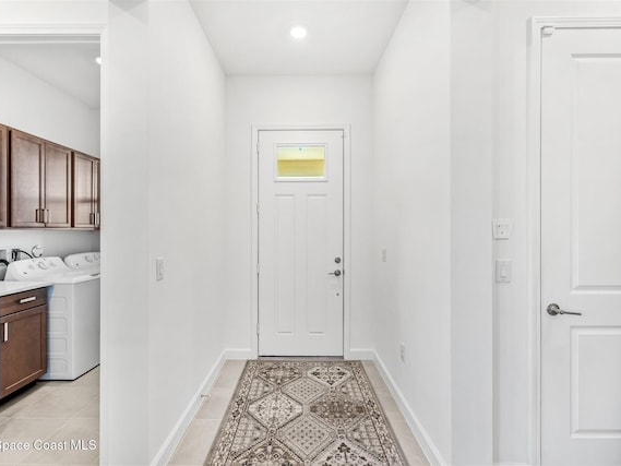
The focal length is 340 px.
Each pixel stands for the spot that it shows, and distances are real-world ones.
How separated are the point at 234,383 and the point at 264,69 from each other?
2.91 metres

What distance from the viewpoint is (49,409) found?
2404 mm

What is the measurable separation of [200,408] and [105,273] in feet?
4.48

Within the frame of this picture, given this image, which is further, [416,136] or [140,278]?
[416,136]

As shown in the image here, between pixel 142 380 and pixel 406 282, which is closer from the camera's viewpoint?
pixel 142 380

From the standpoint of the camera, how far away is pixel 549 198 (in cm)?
175

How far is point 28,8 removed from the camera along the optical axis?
1744mm

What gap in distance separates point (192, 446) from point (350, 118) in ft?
10.0

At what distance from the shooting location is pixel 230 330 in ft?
11.2

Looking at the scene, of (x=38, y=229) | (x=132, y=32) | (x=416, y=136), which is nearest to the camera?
(x=132, y=32)

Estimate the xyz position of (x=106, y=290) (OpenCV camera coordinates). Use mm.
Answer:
(-967, 274, 1566)

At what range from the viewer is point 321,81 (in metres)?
3.44

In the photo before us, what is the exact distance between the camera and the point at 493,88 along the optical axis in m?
1.73

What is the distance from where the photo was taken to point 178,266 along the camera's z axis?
6.70 feet

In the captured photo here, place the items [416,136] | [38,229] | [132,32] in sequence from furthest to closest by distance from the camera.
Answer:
[38,229]
[416,136]
[132,32]

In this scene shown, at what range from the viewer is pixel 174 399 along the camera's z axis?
1965mm

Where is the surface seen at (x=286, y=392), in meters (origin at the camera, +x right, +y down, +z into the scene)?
(-0.19, 1.27, 2.68)

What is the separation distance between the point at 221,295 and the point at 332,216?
134cm

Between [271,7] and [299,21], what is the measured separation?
0.26m

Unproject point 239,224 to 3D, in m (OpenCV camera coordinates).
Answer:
(-0.73, -0.09, 3.42)

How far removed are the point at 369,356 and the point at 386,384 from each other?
58 centimetres

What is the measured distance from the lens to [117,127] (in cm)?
157

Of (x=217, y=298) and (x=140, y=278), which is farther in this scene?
(x=217, y=298)
